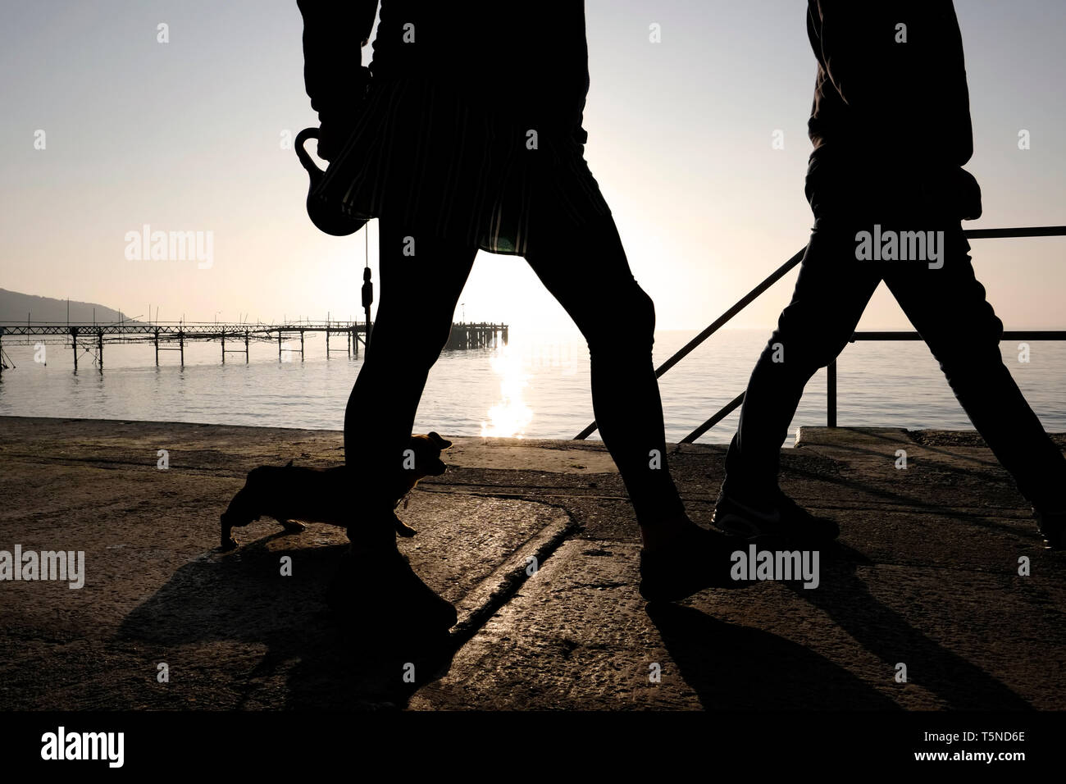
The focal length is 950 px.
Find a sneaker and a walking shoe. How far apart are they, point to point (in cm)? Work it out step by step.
Sneaker: pixel (772, 520), depth ~ 233.2 cm
Walking shoe: pixel (389, 593), depth ~ 175.3 cm
Difference in the image plane ~ 85.8 cm
Depth difference = 233.2 - 175.3 = 57.9 cm
Straight-line distance = sqrt(difference in the image plane**2 + depth difference**2) = sqrt(85.8**2 + 57.9**2) = 103.5 cm
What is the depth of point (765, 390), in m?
2.376
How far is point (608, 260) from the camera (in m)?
1.904
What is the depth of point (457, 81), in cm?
178.7
